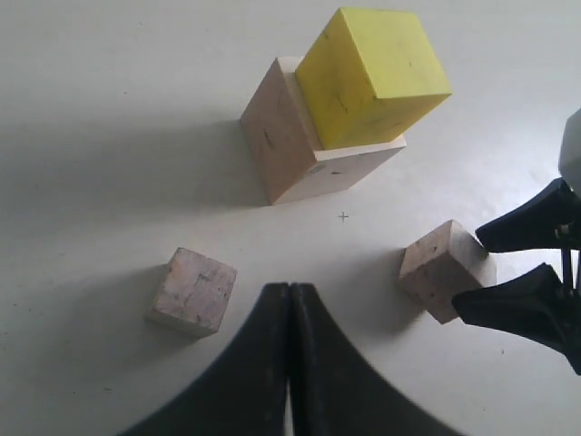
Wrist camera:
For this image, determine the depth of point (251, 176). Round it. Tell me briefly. Maybe 14 in.
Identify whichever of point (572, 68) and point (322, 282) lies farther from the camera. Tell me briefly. Point (572, 68) is further.
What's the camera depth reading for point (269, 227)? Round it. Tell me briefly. It's about 13 in away.
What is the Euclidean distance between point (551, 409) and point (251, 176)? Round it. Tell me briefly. Around 13 in, point to point.
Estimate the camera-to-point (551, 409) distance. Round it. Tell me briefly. 15 in.
